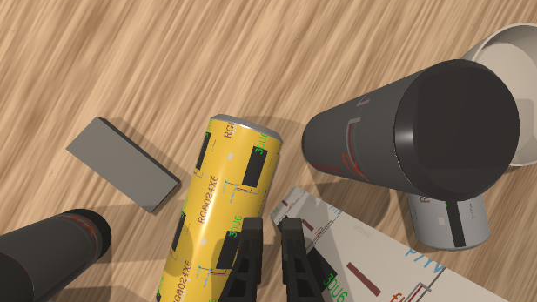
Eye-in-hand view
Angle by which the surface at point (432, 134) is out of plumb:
90 degrees
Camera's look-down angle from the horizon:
82 degrees
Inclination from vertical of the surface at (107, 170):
90 degrees
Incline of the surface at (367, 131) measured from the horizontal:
90 degrees
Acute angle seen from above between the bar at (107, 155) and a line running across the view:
42 degrees
